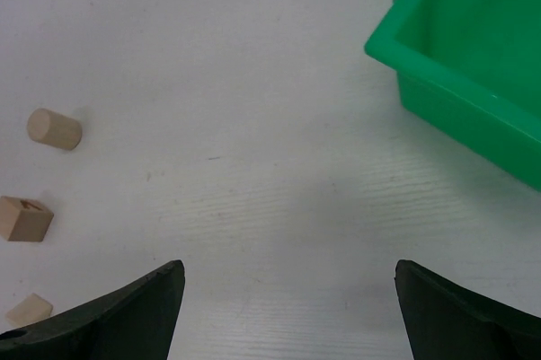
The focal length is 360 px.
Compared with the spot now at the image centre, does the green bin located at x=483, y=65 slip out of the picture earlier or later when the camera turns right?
Later.
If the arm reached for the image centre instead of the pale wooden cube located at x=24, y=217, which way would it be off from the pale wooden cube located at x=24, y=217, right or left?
Right.
